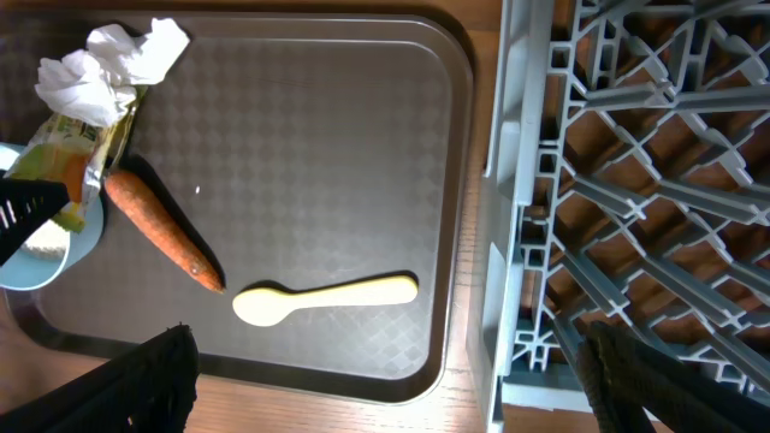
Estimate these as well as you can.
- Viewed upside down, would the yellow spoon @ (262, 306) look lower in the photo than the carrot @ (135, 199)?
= no
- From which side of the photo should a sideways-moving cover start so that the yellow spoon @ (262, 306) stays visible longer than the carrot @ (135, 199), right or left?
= left
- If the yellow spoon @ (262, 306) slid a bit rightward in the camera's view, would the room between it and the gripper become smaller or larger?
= smaller
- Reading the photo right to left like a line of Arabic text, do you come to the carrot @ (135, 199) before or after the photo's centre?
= after
